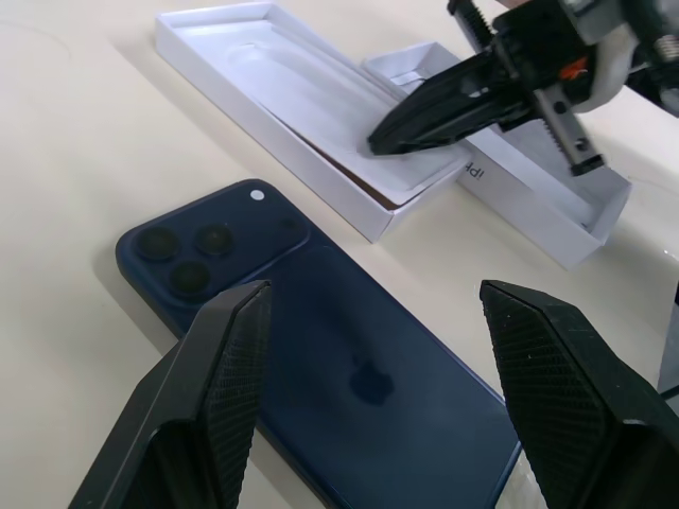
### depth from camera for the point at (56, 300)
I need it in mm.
141

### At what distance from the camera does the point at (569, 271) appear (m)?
0.248

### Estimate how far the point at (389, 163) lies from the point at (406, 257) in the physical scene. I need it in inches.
2.2

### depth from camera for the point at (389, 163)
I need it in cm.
23.0

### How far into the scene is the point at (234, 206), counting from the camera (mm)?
182

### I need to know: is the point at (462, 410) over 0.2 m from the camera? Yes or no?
no

